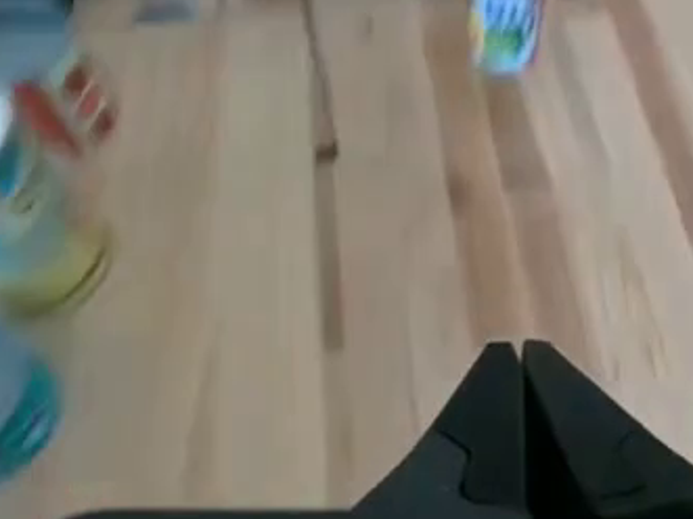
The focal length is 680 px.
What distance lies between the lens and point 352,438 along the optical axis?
0.451 m

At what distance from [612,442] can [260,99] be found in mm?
361

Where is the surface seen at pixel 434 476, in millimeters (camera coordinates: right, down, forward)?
(8, 20, 63)

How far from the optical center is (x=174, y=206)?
1.223 ft

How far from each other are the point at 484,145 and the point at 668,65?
19.2cm

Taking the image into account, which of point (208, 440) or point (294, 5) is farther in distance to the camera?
point (294, 5)

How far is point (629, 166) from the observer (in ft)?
1.736

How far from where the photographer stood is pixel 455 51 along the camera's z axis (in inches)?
24.03

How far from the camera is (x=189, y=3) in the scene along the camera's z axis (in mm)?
673

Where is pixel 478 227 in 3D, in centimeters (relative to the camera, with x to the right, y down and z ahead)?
(10.3, -2.5, 51.8)

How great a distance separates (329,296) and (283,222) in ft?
0.496

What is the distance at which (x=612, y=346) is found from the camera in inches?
18.04

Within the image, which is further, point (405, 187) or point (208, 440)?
point (405, 187)

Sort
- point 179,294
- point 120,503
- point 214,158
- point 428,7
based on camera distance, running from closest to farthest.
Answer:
point 120,503 → point 179,294 → point 214,158 → point 428,7

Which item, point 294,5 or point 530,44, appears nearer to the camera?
point 530,44

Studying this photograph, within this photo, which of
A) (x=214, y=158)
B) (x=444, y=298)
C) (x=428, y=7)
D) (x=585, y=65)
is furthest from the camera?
(x=428, y=7)

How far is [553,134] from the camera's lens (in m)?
0.553

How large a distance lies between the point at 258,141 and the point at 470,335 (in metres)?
0.200

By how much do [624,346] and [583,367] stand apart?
35 millimetres

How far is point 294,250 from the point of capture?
1.159 ft

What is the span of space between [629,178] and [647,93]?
97 mm

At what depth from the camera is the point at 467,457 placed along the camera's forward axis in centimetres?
6.7

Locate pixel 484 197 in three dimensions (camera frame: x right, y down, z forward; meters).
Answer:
(0.110, -0.049, 0.530)
